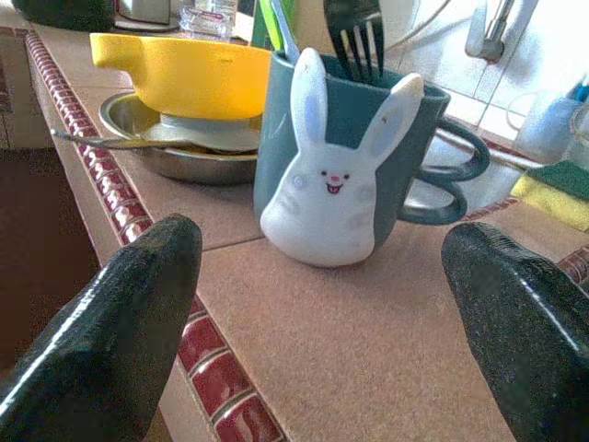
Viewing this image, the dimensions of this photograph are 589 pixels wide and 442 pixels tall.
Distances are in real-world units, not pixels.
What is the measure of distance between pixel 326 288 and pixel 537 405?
12.1 centimetres

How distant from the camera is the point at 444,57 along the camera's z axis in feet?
2.01

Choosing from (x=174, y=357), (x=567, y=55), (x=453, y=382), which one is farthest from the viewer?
(x=567, y=55)

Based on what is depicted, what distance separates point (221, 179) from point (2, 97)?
1.714ft

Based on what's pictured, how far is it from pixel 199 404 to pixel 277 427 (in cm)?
2.9

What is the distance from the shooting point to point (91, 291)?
0.06m

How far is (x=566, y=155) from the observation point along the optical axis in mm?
413

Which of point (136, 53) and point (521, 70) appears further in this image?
point (521, 70)

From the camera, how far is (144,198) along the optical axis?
220mm

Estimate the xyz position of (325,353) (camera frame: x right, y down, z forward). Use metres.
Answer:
(0.013, 0.055, 0.148)

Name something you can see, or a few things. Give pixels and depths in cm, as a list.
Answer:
- yellow dish (184, 74): 23.0 cm

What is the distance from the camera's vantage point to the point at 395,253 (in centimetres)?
22.0

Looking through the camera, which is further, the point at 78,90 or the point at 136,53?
the point at 78,90

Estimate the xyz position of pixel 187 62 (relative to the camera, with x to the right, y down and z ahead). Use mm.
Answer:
(-65, -95, 226)

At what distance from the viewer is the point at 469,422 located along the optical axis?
0.13 metres

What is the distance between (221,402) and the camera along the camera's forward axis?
0.412 ft

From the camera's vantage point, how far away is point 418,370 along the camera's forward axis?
0.15m

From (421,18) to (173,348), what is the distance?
0.71 metres
